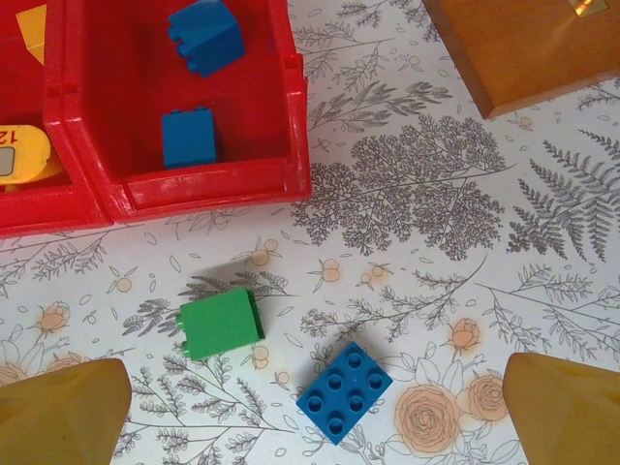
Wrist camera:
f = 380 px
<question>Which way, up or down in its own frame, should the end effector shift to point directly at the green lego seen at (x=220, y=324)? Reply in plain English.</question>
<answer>You'd move down.</answer>
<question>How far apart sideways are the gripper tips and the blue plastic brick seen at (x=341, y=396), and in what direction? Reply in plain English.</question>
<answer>Roughly 1.5 centimetres right.</answer>
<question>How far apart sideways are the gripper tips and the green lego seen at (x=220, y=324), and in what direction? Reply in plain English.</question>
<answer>Roughly 5.1 centimetres left.</answer>
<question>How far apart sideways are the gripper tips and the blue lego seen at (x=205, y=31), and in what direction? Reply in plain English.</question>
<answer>Roughly 7.2 centimetres left.</answer>
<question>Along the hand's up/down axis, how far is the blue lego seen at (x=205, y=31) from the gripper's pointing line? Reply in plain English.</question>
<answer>Nudge it 8.7 centimetres up.</answer>
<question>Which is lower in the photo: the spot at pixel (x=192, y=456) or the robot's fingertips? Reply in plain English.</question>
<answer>The spot at pixel (x=192, y=456) is lower in the photo.</answer>
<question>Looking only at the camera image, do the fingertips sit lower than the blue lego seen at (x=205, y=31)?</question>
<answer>Yes.</answer>
